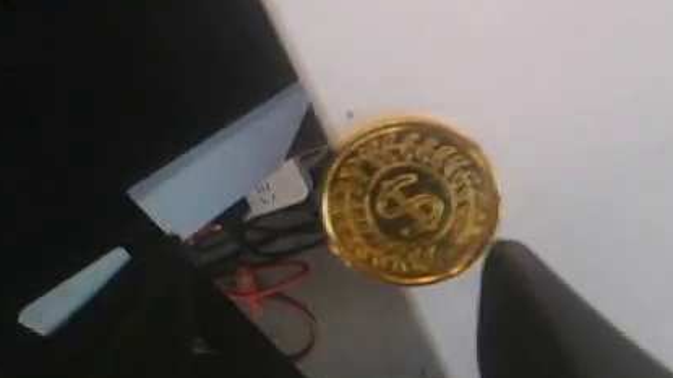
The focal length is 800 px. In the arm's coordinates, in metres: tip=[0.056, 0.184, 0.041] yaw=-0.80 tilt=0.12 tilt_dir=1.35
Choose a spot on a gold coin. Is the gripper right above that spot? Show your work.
Gold coin: at (409, 201)
Where the gripper would land: (342, 243)
Gap right in the picture ≈ 0.012 m
Gap up in the picture ≈ 0.008 m
Picture right, in the arm's axes = (cos(yaw), sin(yaw)) = (cos(-0.80), sin(-0.80)) = (0.697, -0.717)
Picture up, in the arm's axes = (-sin(yaw), cos(yaw)) = (0.717, 0.697)
Move = gap right × picture right + gap up × picture up = 0.012 × (0.697, -0.717) + 0.008 × (0.717, 0.697) = (0.014, -0.003) m
Target = tip + move = (0.056, 0.184) + (0.014, -0.003) = (0.070, 0.181) m
Distance to move = √(0.014² + (-0.003)²) = 0.014 m
Lined up (within 0.02 m)? 0.014 < 0.02, so yes
